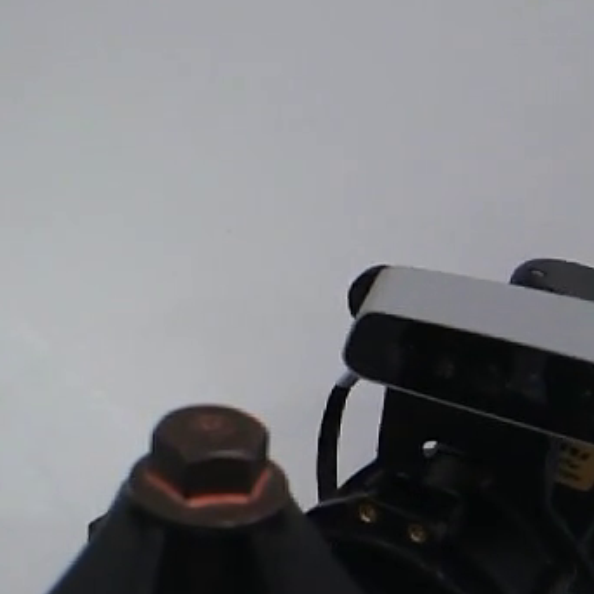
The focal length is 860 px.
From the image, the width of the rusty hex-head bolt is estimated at 1.4 cm.
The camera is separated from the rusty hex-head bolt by 10.1 cm.
